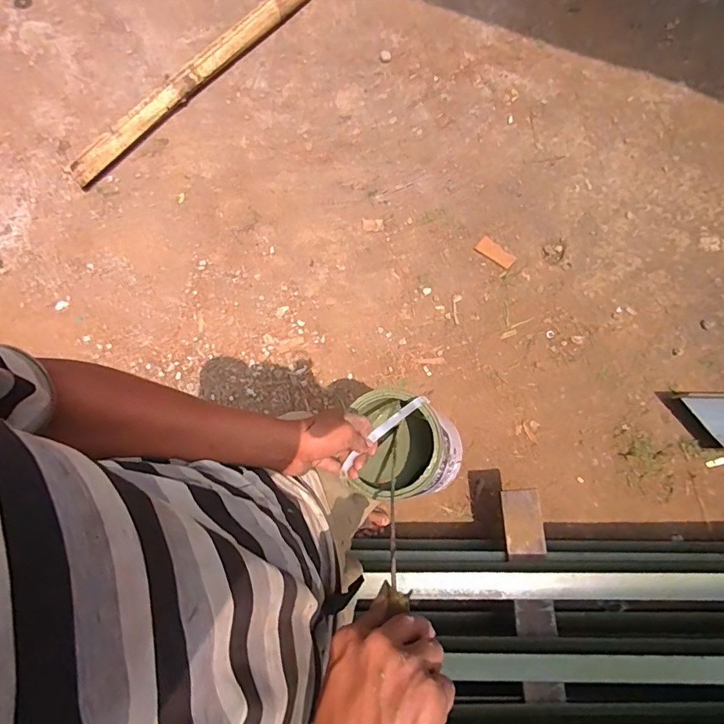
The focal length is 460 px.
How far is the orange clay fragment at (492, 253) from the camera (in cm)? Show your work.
Edges: (478, 241), (513, 265)
Physical span ≈ 13.0 cm
Span in pixels = √((513 − 478)² + (265 − 241)²) = 42 px
Depth = focal length × physical span ÷ span in pixels = 460 × 13.0 ÷ 42 = 142.4 cm
